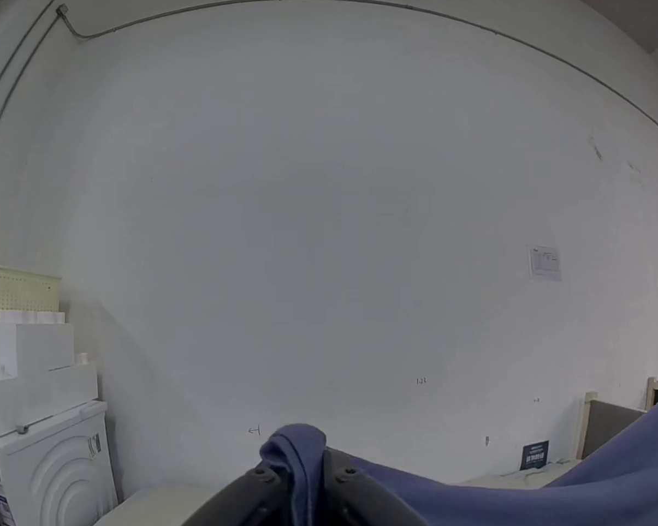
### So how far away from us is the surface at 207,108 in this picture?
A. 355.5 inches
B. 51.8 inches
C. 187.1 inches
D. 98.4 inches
B. 51.8 inches

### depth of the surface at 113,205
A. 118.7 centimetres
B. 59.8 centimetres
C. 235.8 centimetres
A. 118.7 centimetres

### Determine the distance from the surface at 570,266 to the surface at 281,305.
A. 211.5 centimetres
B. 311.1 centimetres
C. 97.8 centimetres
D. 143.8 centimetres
D. 143.8 centimetres

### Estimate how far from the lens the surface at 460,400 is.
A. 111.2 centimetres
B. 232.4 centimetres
A. 111.2 centimetres

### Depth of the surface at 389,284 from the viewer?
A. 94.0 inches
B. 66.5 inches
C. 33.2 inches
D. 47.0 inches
D. 47.0 inches

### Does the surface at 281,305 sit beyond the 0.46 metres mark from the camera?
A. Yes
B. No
A. Yes

